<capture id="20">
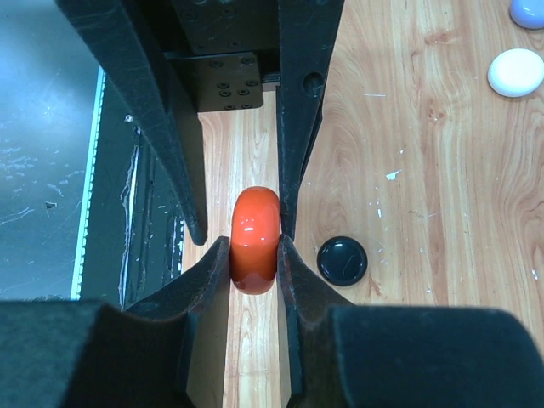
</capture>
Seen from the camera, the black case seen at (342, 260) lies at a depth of 32.0 centimetres.
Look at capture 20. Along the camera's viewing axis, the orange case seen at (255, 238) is 13.0 centimetres out.
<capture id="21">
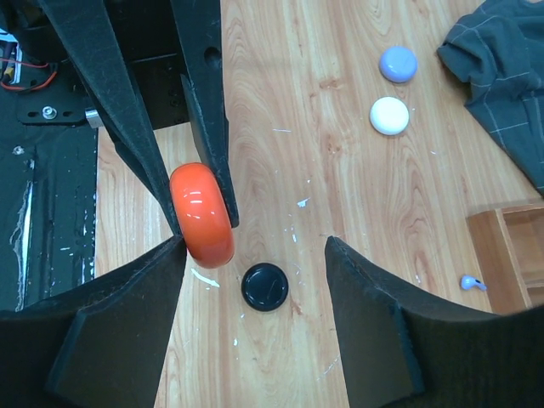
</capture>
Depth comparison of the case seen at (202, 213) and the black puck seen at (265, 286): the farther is the black puck.
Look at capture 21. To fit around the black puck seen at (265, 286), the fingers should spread 4.7 centimetres.
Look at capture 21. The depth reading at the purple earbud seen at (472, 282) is 37.6 centimetres.
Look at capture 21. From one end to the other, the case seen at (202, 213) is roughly 4.7 centimetres.
